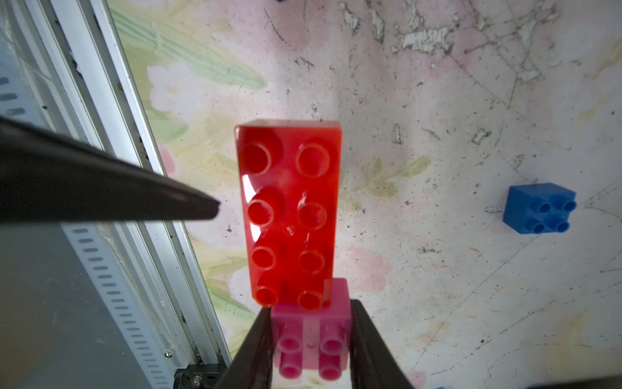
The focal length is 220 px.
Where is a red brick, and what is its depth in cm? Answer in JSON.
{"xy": [289, 209], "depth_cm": 6.8}
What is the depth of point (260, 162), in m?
0.064
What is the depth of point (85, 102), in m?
0.182
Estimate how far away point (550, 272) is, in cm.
20.6
